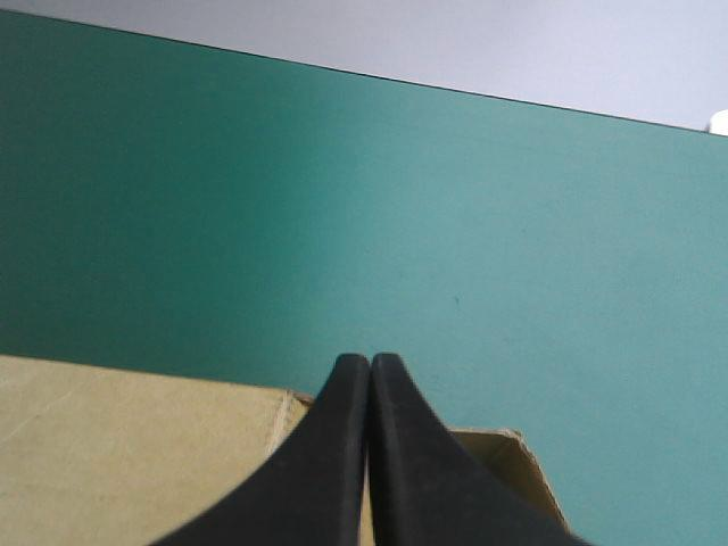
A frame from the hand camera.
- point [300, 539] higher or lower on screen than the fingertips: lower
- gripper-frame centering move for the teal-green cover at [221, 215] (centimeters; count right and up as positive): (-13, -8)
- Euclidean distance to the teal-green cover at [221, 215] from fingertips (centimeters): 42
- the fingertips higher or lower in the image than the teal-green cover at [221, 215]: lower
